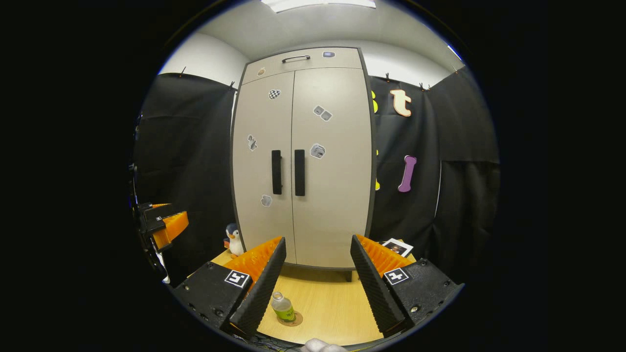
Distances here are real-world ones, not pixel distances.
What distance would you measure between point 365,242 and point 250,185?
18.20 inches

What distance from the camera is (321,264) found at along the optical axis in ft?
1.632

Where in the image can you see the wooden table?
(327,303)

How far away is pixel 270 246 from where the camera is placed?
0.130 m

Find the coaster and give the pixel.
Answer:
[298, 319]

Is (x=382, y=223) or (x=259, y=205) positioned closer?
(x=259, y=205)

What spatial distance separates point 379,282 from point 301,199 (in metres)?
0.405

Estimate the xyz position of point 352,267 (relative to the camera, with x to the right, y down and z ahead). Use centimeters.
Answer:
(15.3, 35.1, 47.5)

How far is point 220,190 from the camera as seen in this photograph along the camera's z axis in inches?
37.31

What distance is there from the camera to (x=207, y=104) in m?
0.665

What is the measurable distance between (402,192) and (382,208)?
0.673 ft

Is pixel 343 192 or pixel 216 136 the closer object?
pixel 343 192

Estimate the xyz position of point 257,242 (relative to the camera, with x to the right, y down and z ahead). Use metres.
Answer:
(-0.227, 0.254, 0.538)

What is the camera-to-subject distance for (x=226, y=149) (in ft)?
3.163

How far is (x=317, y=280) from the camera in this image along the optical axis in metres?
0.534

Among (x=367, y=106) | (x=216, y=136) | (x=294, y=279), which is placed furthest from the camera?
(x=216, y=136)

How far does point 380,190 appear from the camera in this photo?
982mm

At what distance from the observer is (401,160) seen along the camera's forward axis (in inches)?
35.85

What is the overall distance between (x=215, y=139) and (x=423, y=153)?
1.574 metres
